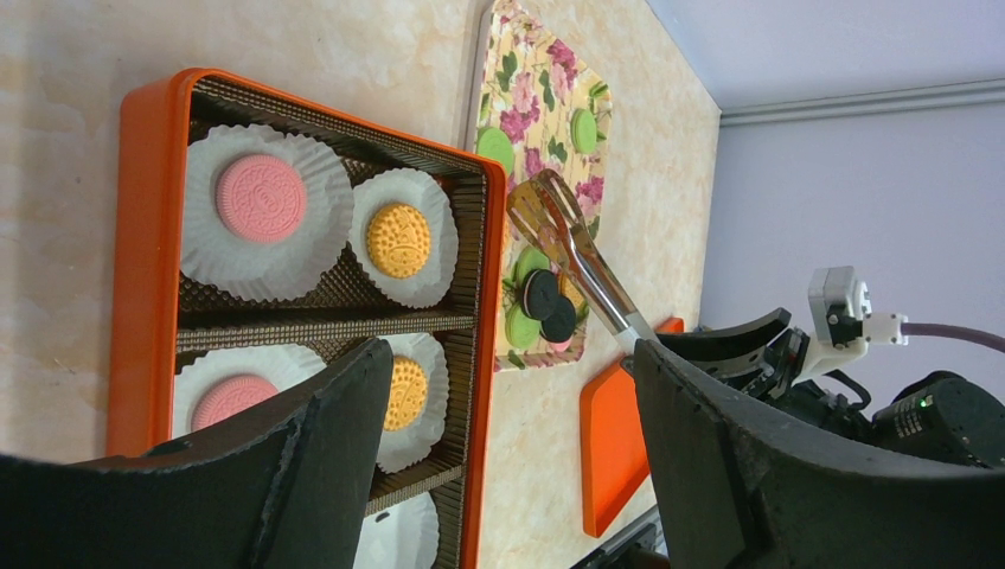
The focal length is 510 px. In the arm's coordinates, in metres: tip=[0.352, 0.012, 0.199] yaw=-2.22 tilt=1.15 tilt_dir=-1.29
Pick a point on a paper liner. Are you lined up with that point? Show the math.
Paper liner: pixel (263, 272)
Spot straight below the gripper: (246, 314)
Offset right in the picture: about 0.016 m
Offset up in the picture: about 0.020 m
Picture right, in the arm's axes = (cos(yaw), sin(yaw)) = (cos(-2.22), sin(-2.22)) = (-0.605, -0.797)
Picture up, in the arm's axes = (-sin(yaw), cos(yaw)) = (0.797, -0.605)
Move = offset right * picture right + offset up * picture up = 0.016 * (-0.605, -0.797) + 0.020 * (0.797, -0.605) = (0.006, -0.025) m
New position = tip + move = (0.352, 0.012) + (0.006, -0.025) = (0.358, -0.013) m
Length of the move = sqrt(0.006^2 + (-0.025)^2) = 0.026 m
Lined up (within 0.02 m)? 0.026 >= 0.02, so no
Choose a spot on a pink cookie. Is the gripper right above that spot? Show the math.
Pink cookie: pixel (260, 189)
Spot straight below the gripper: (246, 314)
Offset right in the picture: about 0.011 m
Offset up in the picture: about 0.061 m
Picture right, in the arm's axes = (cos(yaw), sin(yaw)) = (cos(-2.22), sin(-2.22)) = (-0.605, -0.797)
Picture up, in the arm's axes = (-sin(yaw), cos(yaw)) = (0.797, -0.605)
Move = offset right * picture right + offset up * picture up = 0.011 * (-0.605, -0.797) + 0.061 * (0.797, -0.605) = (0.042, -0.046) m
New position = tip + move = (0.352, 0.012) + (0.042, -0.046) = (0.394, -0.034) m
Length of the move = sqrt(0.042^2 + (-0.046)^2) = 0.062 m
Lined up (within 0.02 m)? 0.062 >= 0.02, so no
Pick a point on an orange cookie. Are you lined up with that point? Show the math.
Orange cookie: pixel (399, 240)
Spot straight below the gripper: (246, 314)
Offset right in the picture: about 0.101 m
Offset up in the picture: about 0.039 m
Picture right, in the arm's axes = (cos(yaw), sin(yaw)) = (cos(-2.22), sin(-2.22)) = (-0.605, -0.797)
Picture up, in the arm's axes = (-sin(yaw), cos(yaw)) = (0.797, -0.605)
Move = offset right * picture right + offset up * picture up = 0.101 * (-0.605, -0.797) + 0.039 * (0.797, -0.605) = (-0.030, -0.104) m
New position = tip + move = (0.352, 0.012) + (-0.030, -0.104) = (0.322, -0.092) m
Length of the move = sqrt((-0.030)^2 + (-0.104)^2) = 0.108 m
Lined up (within 0.02 m)? 0.108 >= 0.02, so no
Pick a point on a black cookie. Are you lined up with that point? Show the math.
Black cookie: pixel (538, 296)
Spot straight below the gripper: (246, 314)
Offset right in the picture: about 0.260 m
Offset up in the picture: about -0.005 m (as if seen from straight overhead; perspective puts the point's pixel above the landing spot)
Picture right, in the arm's axes = (cos(yaw), sin(yaw)) = (cos(-2.22), sin(-2.22)) = (-0.605, -0.797)
Picture up, in the arm's axes = (-sin(yaw), cos(yaw)) = (0.797, -0.605)
Move = offset right * picture right + offset up * picture up = 0.260 * (-0.605, -0.797) + (-0.005) * (0.797, -0.605) = (-0.161, -0.204) m
New position = tip + move = (0.352, 0.012) + (-0.161, -0.204) = (0.191, -0.192) m
Length of the move = sqrt((-0.161)^2 + (-0.204)^2) = 0.260 m
Lined up (within 0.02 m)? 0.260 >= 0.02, so no
